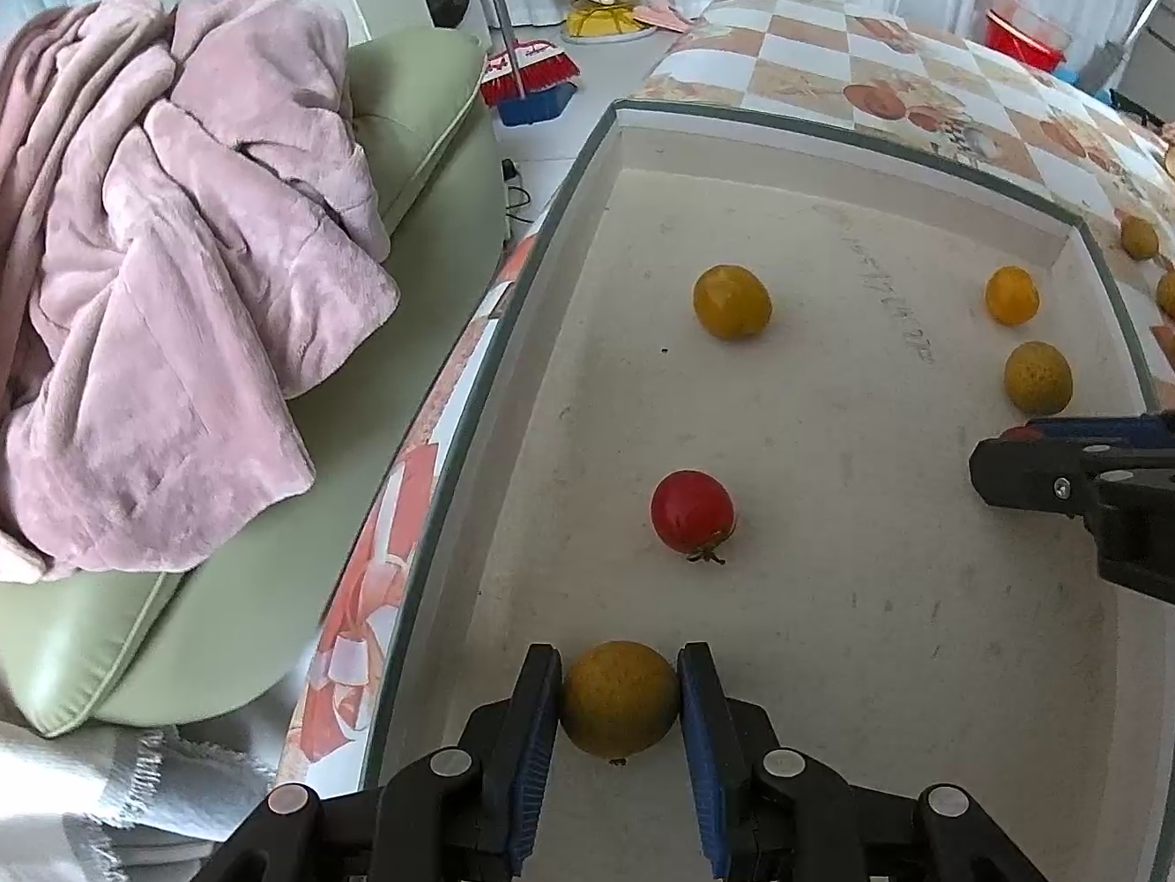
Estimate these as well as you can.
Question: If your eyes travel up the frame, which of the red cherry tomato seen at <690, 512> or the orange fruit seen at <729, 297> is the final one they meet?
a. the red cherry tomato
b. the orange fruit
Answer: b. the orange fruit

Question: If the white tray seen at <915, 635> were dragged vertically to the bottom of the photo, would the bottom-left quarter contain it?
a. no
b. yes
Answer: a. no

